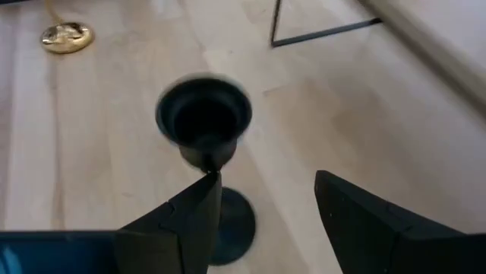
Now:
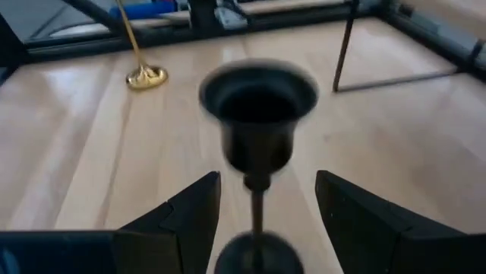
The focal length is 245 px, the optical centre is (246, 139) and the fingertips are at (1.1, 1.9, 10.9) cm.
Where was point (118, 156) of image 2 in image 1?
[58, 134]
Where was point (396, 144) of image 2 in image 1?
[325, 96]
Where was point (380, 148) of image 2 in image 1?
[312, 101]
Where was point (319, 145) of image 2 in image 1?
[260, 103]
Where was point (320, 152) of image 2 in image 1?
[261, 110]
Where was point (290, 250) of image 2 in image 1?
[244, 199]
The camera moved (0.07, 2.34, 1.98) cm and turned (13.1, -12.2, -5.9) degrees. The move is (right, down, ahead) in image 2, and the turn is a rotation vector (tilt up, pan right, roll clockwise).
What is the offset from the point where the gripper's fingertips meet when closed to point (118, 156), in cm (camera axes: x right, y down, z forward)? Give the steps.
Same point in image 1: (58, 134)
Lens distortion: small
With the camera's turn undone = (58, 134) rotated by (-13.1, 12.2, 5.9) degrees = (127, 173)
Shift in y = 173 − 156 = 17 px
Pixels from centre = 173 − 139 = 34 px
Depth = (focal length × move down − pixels from centre × move ahead) / shift = (245 × 2.34 − 34 × 1.98) / 17 = (573.3 − 67.32) / 17 = 505.98 / 17 = 29.8 cm
Right of the camera = (x − centre x) × depth / focal length = (118 − 246) × 29.8 / 245 = -15.6 cm
Down from the camera = (y − centre y) × depth / focal length = (156 − 139) × 29.8 / 245 = 2.1 cm
From the fingertips = (right, down, depth) − fingertips = (-15.6, 2.1, 29.8) − (1.1, 1.9, 10.9) = (-16.7, 0.2, 18.9) cm
Between the fingers? no
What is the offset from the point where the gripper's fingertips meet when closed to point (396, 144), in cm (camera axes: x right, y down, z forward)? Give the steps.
Same point in image 1: (325, 96)
Lens distortion: small
With the camera's turn undone = (325, 96) rotated by (-13.1, 12.2, 5.9) degrees = (388, 163)
Shift in y = 163 − 144 = 19 px
Pixels from centre = 163 − 139 = 24 px
Depth = (focal length × move down − pixels from centre × move ahead) / shift = (245 × 2.34 − 24 × 1.98) / 19 = (573.3 − 47.52) / 19 = 525.78 / 19 = 27.7 cm
Right of the camera ≈ 17.2 cm
Down from the camera ≈ 0.6 cm
From the fingertips = (right, down, depth) − fingertips = (17.2, 0.6, 27.7) − (1.1, 1.9, 10.9) = (16.1, -1.3, 16.8) cm
Between the fingers? no
